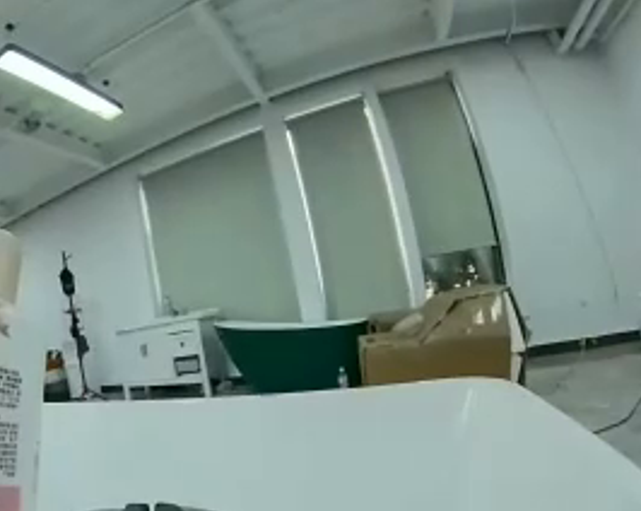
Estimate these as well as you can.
depth to the spot at pixel column 355, row 336 = 9.5ft
the spot at pixel column 444, row 261 observed depth = 11.6ft
the spot at pixel column 393, row 90 depth (from camera) = 12.0ft
dist the spot at pixel column 444, row 261 to the spot at pixel column 369, row 143 = 4.1ft
distance from camera to the spot at pixel column 357, row 382 = 9.6ft
the spot at pixel column 367, row 131 camera distance = 12.2ft
distance camera to the spot at pixel column 386, row 90 = 12.0ft
the spot at pixel column 369, row 143 distance from lens = 12.1ft
